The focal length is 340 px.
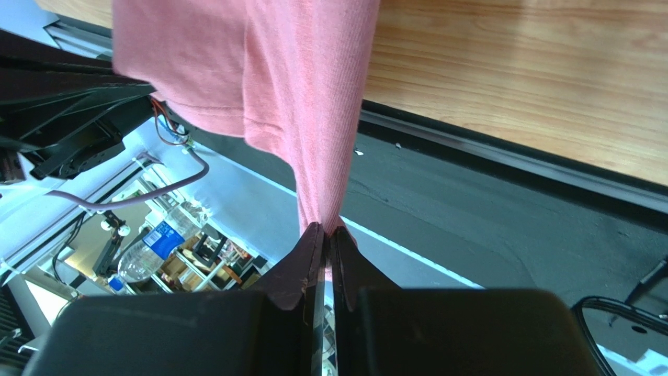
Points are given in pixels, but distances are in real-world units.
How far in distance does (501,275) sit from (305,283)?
19.8 cm

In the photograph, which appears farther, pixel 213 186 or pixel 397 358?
pixel 213 186

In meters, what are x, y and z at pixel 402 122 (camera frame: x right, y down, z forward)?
(0.040, -0.038, 0.195)

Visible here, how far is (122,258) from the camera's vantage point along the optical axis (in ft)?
2.51

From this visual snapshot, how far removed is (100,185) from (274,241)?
435 mm

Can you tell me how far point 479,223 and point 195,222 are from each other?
0.78 metres

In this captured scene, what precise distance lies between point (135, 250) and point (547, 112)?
0.85 meters

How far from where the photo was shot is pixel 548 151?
0.15 m

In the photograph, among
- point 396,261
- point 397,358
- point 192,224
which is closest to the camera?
point 397,358

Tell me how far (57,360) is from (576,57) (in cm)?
15.3

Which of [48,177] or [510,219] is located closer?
[510,219]

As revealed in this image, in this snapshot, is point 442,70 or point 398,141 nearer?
point 442,70

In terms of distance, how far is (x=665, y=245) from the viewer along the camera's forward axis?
0.15 metres

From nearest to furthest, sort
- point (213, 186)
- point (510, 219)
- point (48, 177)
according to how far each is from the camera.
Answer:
point (510, 219) < point (48, 177) < point (213, 186)

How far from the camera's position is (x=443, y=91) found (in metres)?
0.16

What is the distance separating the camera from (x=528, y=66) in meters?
0.13

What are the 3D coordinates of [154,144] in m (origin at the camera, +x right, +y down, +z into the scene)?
(-0.358, -0.087, 0.663)

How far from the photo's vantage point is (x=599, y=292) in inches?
7.33

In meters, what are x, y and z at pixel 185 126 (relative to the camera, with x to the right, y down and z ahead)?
(-0.192, -0.079, 0.432)

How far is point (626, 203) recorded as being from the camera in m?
0.15

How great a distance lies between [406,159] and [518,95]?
8.3 centimetres

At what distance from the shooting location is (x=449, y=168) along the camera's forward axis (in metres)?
0.20

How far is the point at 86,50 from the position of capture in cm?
49.1
